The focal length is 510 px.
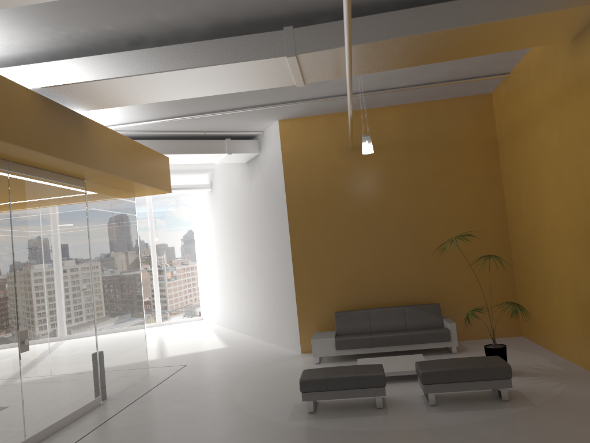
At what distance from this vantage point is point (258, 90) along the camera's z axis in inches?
318

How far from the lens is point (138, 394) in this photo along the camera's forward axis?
25.5 ft

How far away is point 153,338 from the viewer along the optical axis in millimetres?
13802

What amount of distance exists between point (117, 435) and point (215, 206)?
923 cm

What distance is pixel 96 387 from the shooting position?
735cm

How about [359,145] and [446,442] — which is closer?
[446,442]

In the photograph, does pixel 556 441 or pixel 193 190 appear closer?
pixel 556 441

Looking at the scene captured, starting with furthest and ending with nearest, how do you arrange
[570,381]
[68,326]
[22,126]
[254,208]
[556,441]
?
[254,208] → [68,326] → [570,381] → [22,126] → [556,441]

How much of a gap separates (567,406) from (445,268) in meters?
4.21

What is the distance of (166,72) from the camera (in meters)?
5.68

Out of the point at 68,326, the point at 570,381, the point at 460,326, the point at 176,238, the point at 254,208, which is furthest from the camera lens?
the point at 176,238

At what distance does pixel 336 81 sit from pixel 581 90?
344 centimetres

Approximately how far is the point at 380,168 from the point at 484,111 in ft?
7.13

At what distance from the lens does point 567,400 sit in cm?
559

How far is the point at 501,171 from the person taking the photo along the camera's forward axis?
9427 mm

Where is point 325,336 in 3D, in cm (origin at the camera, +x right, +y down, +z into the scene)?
(53, 198, 880)

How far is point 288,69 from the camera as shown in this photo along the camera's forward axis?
592cm

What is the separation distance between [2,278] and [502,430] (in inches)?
215

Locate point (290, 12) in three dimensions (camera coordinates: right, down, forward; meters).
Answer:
(-0.05, -2.27, 5.56)

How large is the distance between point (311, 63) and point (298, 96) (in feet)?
9.18

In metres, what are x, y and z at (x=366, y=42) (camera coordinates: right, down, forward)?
(0.76, -1.90, 5.42)

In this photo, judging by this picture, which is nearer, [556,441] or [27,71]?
[556,441]

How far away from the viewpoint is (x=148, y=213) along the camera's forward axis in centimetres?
1668
